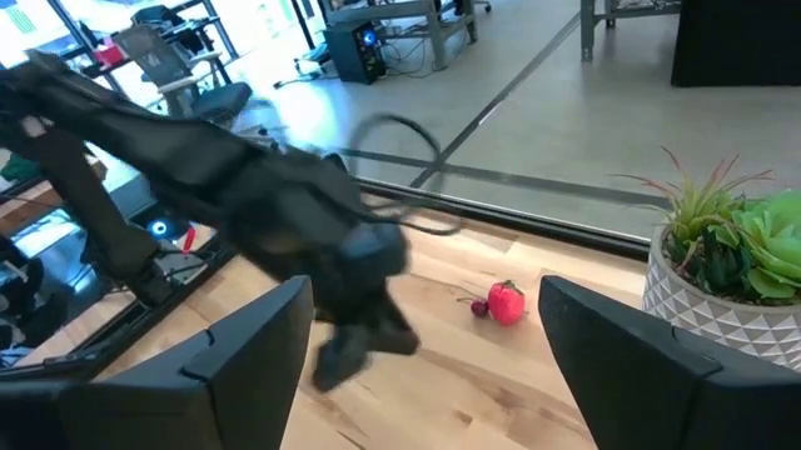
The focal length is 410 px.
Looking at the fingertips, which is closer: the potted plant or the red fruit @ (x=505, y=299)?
potted plant
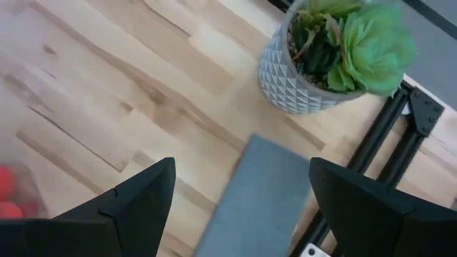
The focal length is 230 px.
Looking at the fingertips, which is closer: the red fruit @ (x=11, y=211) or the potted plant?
potted plant
